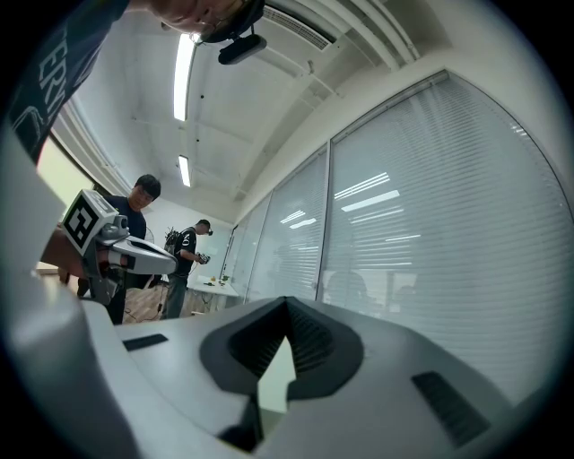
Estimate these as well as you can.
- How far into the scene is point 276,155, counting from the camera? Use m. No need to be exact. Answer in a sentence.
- The estimated depth of point 276,155 from the camera is 2.4 m.
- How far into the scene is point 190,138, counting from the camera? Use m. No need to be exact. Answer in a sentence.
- The estimated depth of point 190,138 from the camera is 2.1 m.
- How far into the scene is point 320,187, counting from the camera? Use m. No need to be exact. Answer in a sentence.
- The estimated depth of point 320,187 from the camera is 1.0 m.
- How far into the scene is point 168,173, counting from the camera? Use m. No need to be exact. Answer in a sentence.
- The estimated depth of point 168,173 from the camera is 3.2 m.
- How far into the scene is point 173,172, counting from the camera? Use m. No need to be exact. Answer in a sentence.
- The estimated depth of point 173,172 from the camera is 3.1 m.
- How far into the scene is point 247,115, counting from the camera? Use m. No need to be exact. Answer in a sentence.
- The estimated depth of point 247,115 from the camera is 1.8 m.
